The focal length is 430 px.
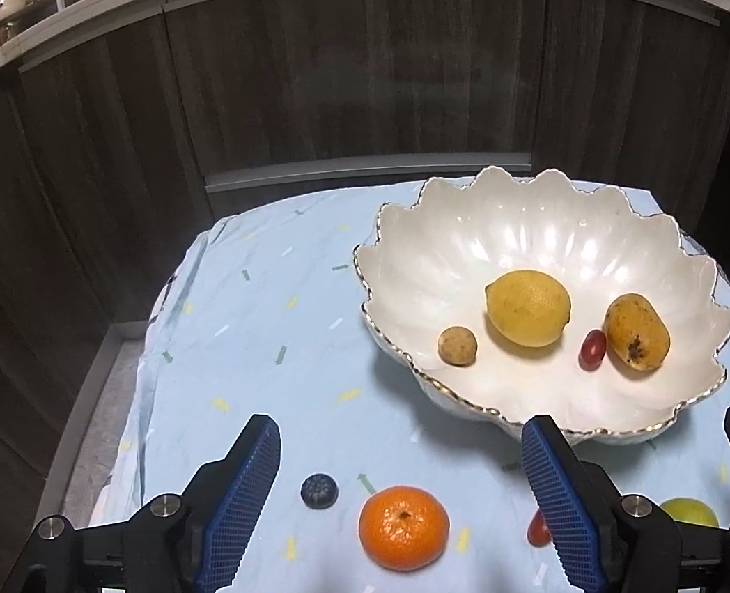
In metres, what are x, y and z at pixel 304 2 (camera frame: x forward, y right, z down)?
(0.513, -0.096, -0.426)

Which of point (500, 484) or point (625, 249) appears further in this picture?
point (625, 249)

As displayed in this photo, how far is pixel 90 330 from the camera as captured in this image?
867 mm

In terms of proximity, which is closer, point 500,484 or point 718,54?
point 500,484

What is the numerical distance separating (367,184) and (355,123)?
107 millimetres

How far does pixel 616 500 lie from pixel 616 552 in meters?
0.014

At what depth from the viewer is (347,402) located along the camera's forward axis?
28.2 centimetres

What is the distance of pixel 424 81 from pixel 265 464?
632mm

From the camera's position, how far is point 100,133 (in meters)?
0.631

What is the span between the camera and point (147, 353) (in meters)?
0.320

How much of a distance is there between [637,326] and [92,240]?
95.4 centimetres

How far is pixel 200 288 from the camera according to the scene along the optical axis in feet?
1.247

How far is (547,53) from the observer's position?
1.800 ft

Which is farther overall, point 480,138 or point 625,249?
point 480,138

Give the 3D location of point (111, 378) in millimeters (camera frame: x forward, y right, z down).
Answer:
(928, -639, 196)

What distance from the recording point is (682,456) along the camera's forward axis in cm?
21.4

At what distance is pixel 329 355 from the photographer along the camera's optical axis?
313mm

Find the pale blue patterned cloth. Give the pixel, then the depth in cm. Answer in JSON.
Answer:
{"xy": [267, 325], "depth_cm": 34.0}
